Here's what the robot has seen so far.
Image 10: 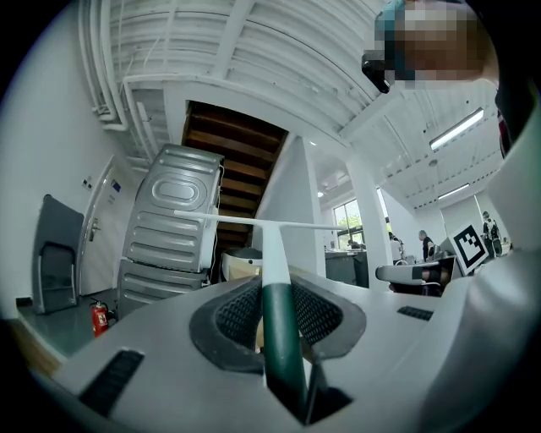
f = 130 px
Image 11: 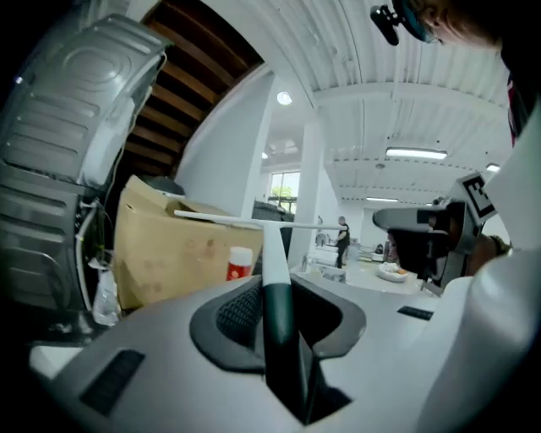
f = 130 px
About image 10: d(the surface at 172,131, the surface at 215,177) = 119.2 centimeters
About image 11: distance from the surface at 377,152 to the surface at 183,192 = 345.0 centimeters
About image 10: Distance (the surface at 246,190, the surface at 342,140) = 154.7 centimeters
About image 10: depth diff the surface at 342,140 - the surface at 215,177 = 60.3 centimeters
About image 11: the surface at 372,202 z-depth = 488.2 centimeters
